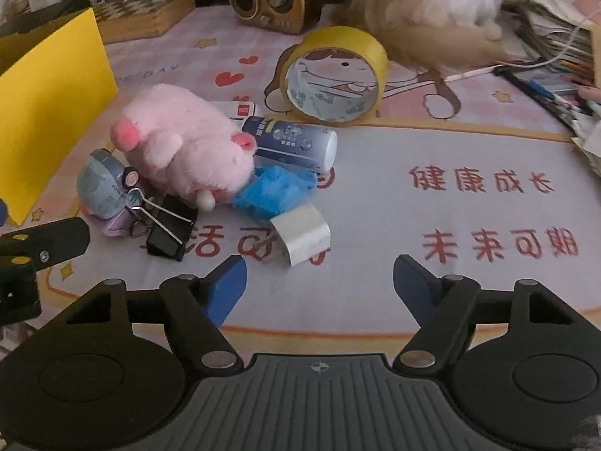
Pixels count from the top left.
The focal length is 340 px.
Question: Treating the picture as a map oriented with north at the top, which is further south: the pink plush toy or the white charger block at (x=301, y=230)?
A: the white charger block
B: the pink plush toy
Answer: A

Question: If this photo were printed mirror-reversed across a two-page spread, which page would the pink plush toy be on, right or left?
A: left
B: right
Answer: B

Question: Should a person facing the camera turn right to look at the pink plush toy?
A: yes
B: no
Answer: A

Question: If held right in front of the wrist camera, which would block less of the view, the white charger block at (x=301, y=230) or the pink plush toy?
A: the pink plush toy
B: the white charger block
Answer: B

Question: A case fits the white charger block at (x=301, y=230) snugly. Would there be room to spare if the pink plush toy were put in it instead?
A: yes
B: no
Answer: B

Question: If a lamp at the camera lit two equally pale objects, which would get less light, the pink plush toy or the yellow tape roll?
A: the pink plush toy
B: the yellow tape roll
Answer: B

